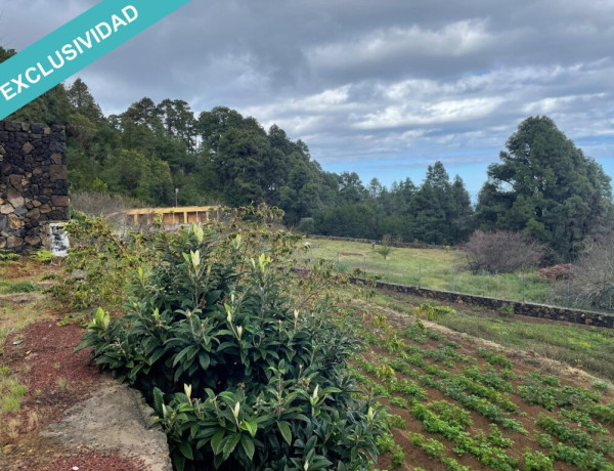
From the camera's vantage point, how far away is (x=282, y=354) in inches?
91.1

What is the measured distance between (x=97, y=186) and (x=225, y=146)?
48.1ft

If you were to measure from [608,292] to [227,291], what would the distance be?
14.3 meters

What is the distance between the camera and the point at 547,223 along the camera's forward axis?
77.5 ft

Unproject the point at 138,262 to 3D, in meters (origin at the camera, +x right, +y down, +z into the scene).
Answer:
(-1.50, 0.24, 3.52)

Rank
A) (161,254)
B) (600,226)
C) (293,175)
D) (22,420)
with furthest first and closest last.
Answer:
(293,175), (600,226), (161,254), (22,420)

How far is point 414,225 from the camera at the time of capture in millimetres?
31109

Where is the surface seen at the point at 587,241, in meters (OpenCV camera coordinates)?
(15.38, 0.31, 21.69)

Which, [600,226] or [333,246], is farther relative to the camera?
[333,246]

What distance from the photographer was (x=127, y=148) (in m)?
27.4

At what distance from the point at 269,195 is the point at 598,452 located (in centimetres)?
3078

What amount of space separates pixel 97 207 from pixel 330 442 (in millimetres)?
16957

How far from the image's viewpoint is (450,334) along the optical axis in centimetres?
936

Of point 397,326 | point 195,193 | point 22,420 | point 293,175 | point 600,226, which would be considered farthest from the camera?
point 293,175

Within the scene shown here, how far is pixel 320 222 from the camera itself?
33781 millimetres

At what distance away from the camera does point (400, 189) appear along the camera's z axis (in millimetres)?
43500

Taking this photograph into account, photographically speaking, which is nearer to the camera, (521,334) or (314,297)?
(314,297)

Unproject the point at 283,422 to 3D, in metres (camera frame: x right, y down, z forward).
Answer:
(-0.11, 0.87, 1.85)

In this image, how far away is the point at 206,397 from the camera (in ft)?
7.27

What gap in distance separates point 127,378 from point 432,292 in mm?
13634

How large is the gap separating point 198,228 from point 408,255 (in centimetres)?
2485

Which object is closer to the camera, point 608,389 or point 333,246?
point 608,389

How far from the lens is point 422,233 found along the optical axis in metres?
30.8
